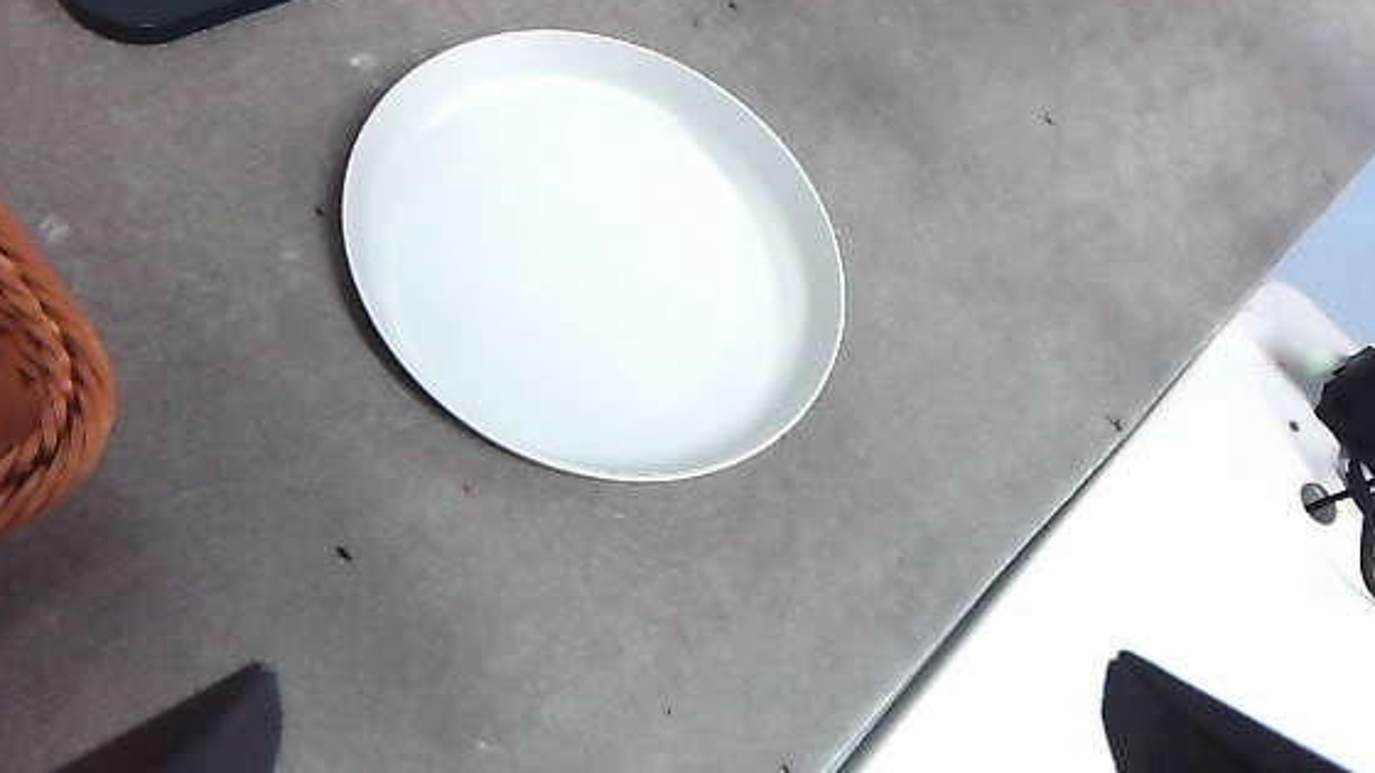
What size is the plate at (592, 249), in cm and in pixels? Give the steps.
Real size ≈ 19.0 cm
Edges: (356, 138), (830, 375)
Size in the image = sqrt((830 - 356)^2 + (375 - 138)^2) = 530 px
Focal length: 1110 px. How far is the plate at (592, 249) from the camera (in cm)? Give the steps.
Depth = focal length * real size / size in the image = 1110 * 19.0 / 530 = 39.8 cm
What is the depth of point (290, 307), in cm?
36.8
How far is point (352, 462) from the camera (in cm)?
35.5
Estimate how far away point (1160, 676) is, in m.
0.113
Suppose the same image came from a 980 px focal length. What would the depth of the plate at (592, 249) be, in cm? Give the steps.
Depth = focal length * real size / size in the image = 980 * 19.0 / 530 = 35.1 cm
